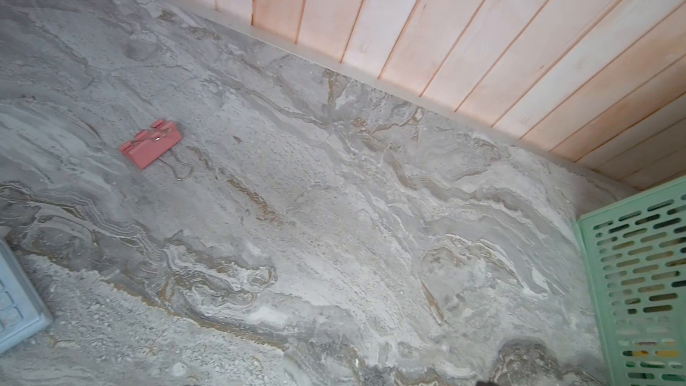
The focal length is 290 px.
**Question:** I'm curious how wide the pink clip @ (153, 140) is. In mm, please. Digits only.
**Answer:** 31

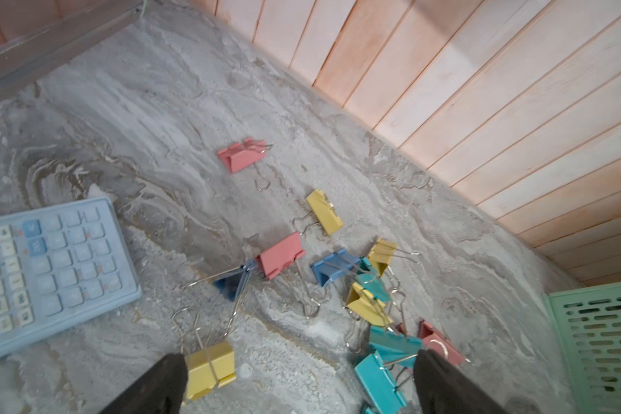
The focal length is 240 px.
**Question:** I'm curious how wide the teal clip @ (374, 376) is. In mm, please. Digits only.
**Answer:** 27

